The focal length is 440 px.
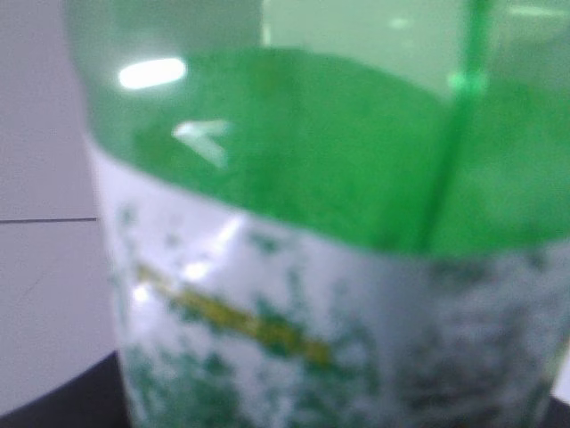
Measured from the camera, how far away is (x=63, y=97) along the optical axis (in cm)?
35.0

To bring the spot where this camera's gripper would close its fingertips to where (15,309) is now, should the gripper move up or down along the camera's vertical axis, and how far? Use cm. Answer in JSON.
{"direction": "down", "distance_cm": 6.2}

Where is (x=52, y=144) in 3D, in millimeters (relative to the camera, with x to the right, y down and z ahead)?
(-191, -46, 357)

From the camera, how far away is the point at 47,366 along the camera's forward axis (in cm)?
40.4

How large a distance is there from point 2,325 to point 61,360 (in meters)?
0.061

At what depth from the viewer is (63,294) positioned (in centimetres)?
39.3

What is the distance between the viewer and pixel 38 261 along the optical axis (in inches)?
14.98

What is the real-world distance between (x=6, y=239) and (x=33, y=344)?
0.330 ft

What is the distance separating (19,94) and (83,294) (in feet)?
0.581

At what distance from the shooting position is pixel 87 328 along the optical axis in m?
0.406

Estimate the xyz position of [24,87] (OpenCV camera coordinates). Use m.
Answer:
(-0.204, -0.088, 0.342)

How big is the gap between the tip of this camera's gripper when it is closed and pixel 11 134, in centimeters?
32.9

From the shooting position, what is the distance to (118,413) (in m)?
0.064

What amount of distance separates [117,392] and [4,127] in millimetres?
349

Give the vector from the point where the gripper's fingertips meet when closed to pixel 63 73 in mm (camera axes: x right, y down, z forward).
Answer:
(-178, -133, 226)

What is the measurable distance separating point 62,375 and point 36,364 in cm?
2.5

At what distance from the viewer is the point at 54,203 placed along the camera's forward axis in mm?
370

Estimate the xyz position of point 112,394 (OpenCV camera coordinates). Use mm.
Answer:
(-28, 31, 70)

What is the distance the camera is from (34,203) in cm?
36.5

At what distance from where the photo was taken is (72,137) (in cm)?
35.9
